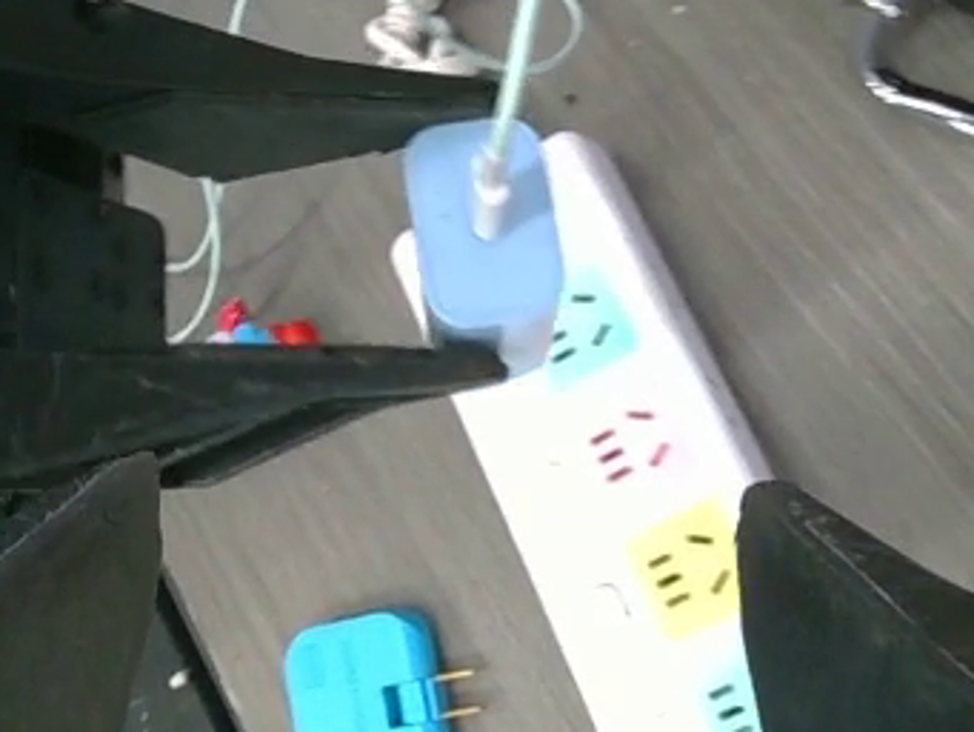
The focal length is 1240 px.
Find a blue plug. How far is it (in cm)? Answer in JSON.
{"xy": [367, 681], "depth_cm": 43.1}
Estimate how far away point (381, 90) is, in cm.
23.3
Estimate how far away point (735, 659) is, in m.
0.360
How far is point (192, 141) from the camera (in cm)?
24.1
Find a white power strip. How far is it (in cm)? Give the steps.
Position in the image: (609, 436)
Opposite edges: (507, 521), (740, 418)
Size in the image = sqrt((740 - 507)^2 + (521 - 418)^2) = 255 px
Physical size: about 8.1 cm
Distance from the camera = focal length * physical size / size in the image = 1240 * 8.1 / 255 = 39.4 cm
